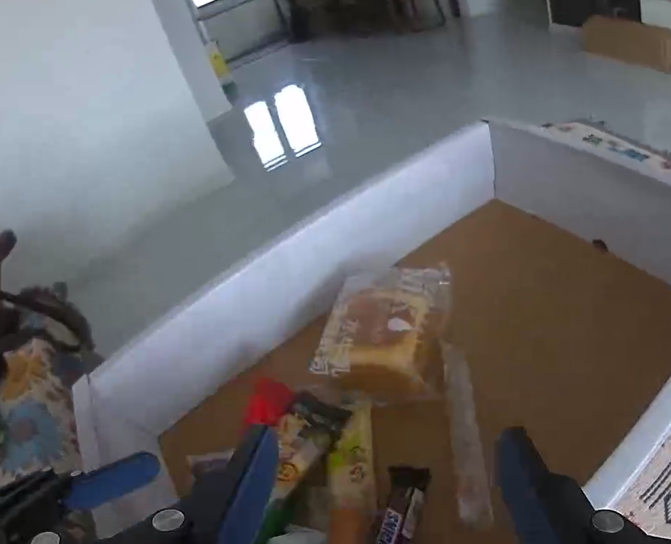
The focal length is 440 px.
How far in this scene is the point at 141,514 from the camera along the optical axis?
0.810 feet

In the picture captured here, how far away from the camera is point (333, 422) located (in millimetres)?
315

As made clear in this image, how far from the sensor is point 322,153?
207.4 cm

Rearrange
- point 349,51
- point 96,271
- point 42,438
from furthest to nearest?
1. point 349,51
2. point 96,271
3. point 42,438

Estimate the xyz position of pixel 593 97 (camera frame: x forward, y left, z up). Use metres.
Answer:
(1.810, -1.245, 0.908)

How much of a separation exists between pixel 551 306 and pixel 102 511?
0.375 metres

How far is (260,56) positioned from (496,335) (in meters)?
5.114

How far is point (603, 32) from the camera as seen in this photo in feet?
6.771

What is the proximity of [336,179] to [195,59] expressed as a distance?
1999 mm

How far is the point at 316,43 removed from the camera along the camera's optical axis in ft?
14.061

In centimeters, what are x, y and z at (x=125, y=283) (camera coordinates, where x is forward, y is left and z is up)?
(177.0, 91.0, -3.1)

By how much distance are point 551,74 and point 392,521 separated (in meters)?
2.598

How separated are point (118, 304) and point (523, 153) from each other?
1669 mm

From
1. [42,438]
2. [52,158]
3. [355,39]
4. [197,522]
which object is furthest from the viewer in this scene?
[355,39]

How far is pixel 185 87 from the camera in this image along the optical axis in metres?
1.739

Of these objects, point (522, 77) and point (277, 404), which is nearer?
point (277, 404)

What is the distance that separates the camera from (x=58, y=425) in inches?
25.30

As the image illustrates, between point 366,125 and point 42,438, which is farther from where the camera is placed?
point 366,125

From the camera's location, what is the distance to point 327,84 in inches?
116.91

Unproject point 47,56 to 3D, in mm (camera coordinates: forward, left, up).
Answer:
(1361, 1178, 896)

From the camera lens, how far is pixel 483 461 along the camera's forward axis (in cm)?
25.8

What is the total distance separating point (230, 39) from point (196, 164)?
3.386m

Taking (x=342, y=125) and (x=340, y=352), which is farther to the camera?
(x=342, y=125)
